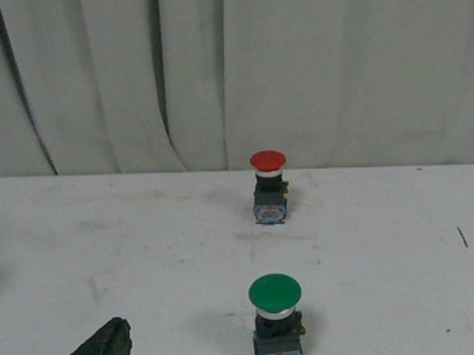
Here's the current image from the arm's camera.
What gripper opening do I need for the green button at pixel (274, 293)? Give it in millimetres. Leave out the unit.
38
For the green button at pixel (274, 293) and the red button at pixel (268, 159), which is farther from the camera?
red button
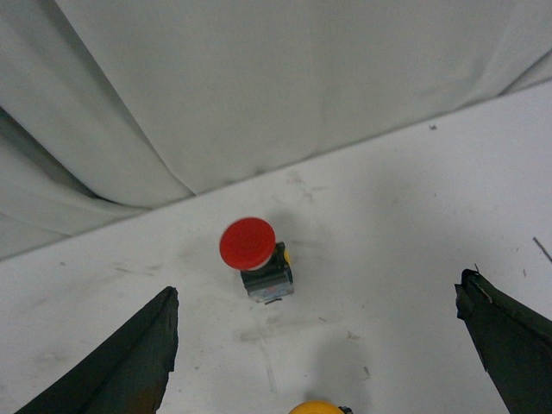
What gripper opening do I need for the red-capped button? Give it in millimetres. Leave out the unit.
37
